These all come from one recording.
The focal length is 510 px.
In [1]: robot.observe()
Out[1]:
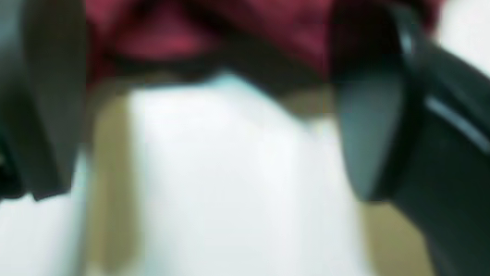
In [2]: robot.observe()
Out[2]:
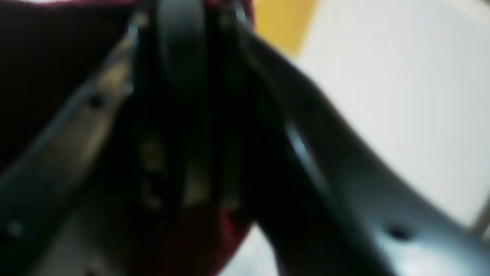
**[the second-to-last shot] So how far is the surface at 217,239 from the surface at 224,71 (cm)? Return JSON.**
{"value_cm": 4.4}

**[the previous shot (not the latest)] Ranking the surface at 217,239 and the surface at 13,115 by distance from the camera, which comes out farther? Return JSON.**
{"value": "surface at 217,239"}

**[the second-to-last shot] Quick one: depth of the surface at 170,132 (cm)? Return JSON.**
{"value_cm": 13.7}

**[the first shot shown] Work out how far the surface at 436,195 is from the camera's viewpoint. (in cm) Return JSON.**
{"value_cm": 8.1}

